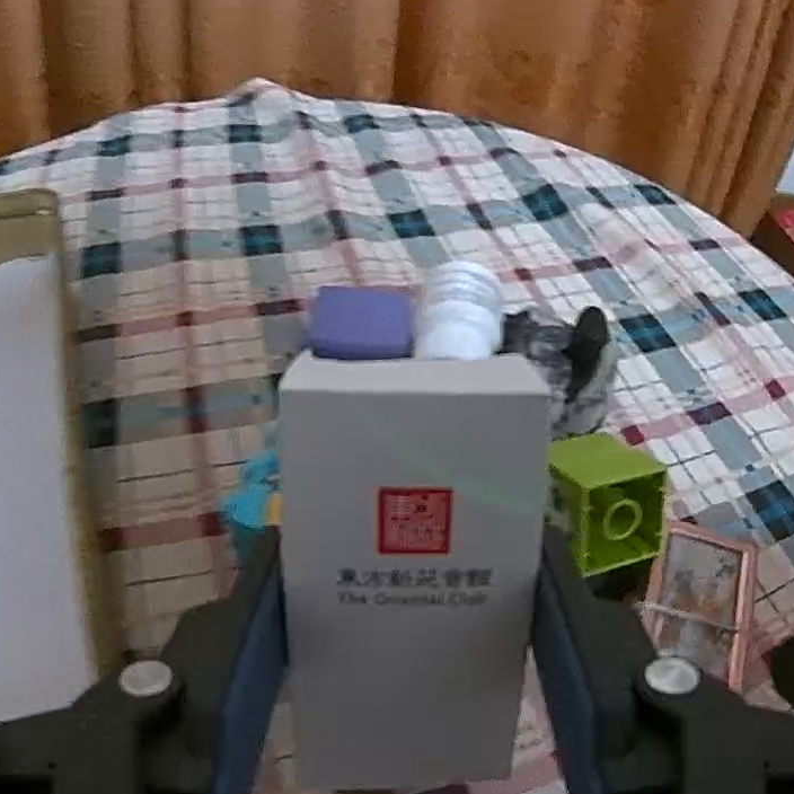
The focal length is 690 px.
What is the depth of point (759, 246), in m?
0.964
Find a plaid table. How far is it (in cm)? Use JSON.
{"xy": [711, 324], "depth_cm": 31.1}
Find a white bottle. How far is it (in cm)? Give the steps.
Position in the image: (462, 307)
Endpoints: (415, 309), (504, 313)
Size in the image = sqrt((504 - 415)^2 + (313 - 309)^2) = 89 px
Actual size: about 3.5 cm
Depth = focal length * actual size / size in the image = 690 * 3.5 / 89 = 27.1 cm
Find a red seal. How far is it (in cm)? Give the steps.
Position in the image: (415, 521)
Endpoints: (378, 521), (450, 521)
Size in the image = 450 - 378 = 72 px
Actual size: about 1.1 cm
Depth = focal length * actual size / size in the image = 690 * 1.1 / 72 = 10.5 cm
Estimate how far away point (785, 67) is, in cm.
70.7
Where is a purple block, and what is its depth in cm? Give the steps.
Position in the image: (363, 324)
Endpoints: (308, 324), (414, 324)
Size in the image = 414 - 308 = 106 px
Actual size: about 4.2 cm
Depth = focal length * actual size / size in the image = 690 * 4.2 / 106 = 27.3 cm
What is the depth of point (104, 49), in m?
0.518
